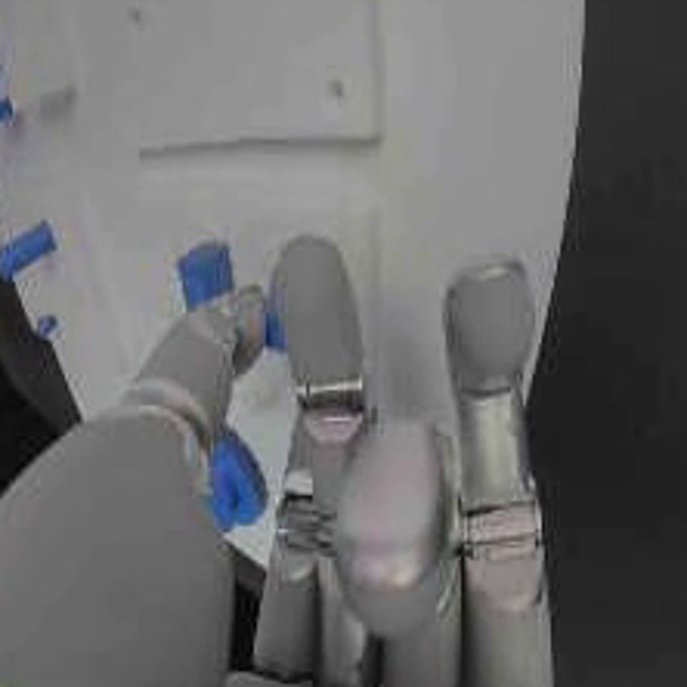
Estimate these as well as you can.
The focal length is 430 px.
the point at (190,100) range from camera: 13 cm
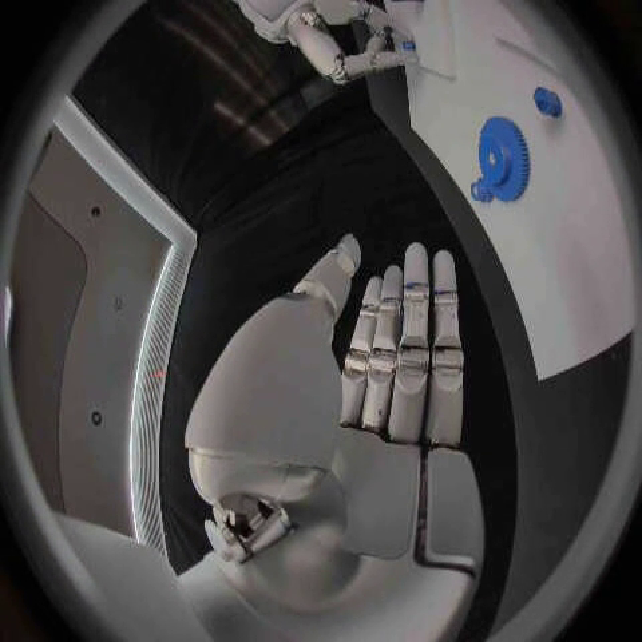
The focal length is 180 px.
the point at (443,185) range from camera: 21 cm
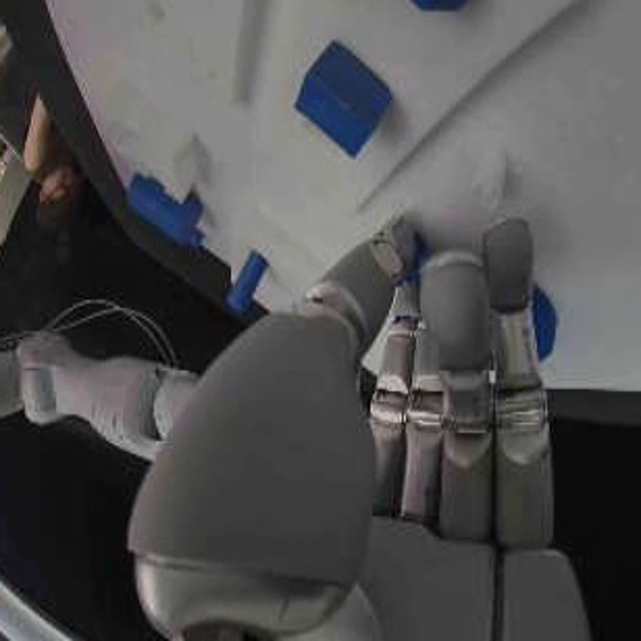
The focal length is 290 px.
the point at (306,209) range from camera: 15 cm
